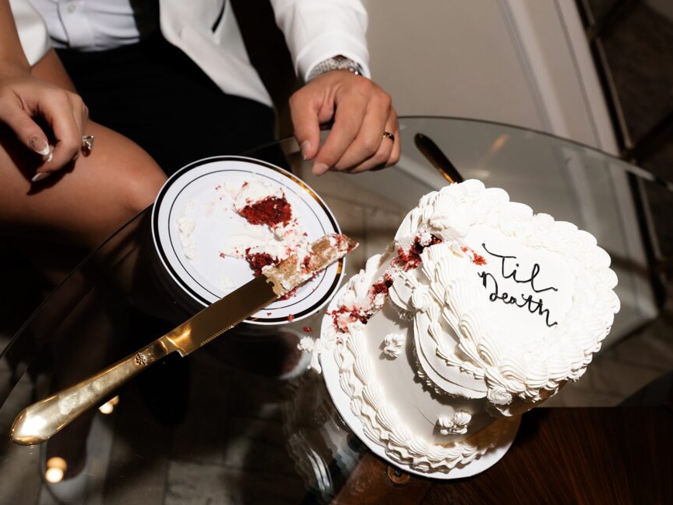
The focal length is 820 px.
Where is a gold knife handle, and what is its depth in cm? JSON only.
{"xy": [81, 396], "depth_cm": 60.6}
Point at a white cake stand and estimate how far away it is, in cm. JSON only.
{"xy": [380, 451], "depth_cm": 63.2}
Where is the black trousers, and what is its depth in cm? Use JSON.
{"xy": [167, 102], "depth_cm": 94.5}
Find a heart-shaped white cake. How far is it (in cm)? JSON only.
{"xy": [467, 323], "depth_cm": 53.8}
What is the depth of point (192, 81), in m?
0.97
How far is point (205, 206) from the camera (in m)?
0.71
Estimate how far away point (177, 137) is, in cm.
91.7
